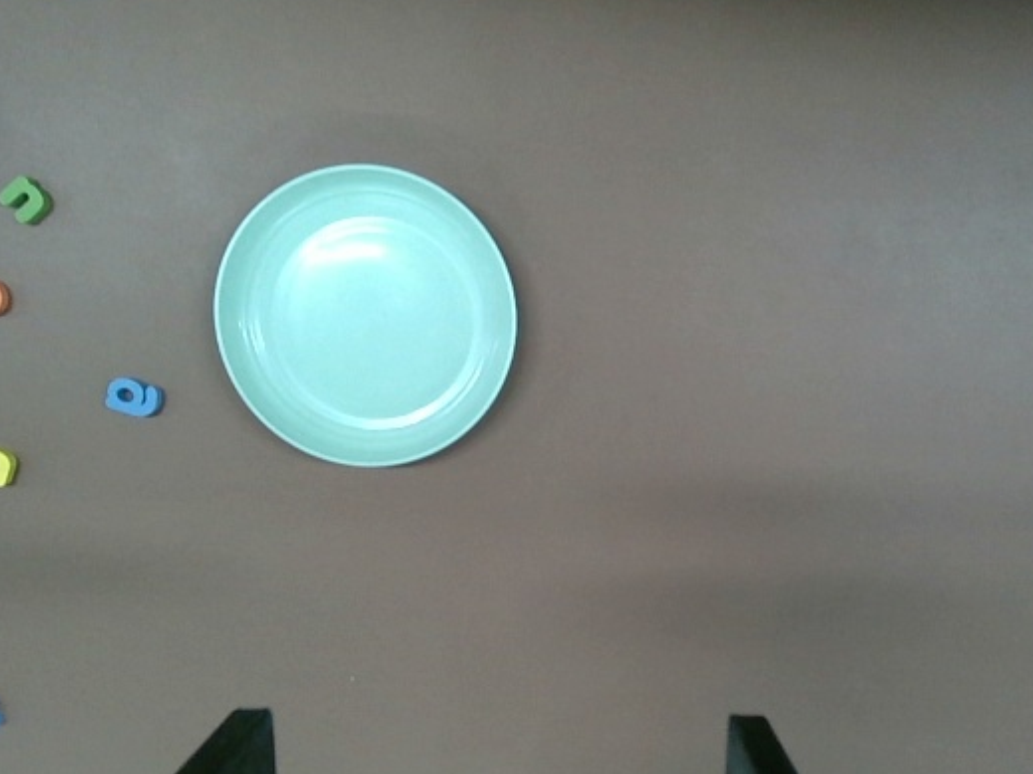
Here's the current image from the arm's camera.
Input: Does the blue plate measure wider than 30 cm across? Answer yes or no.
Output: No
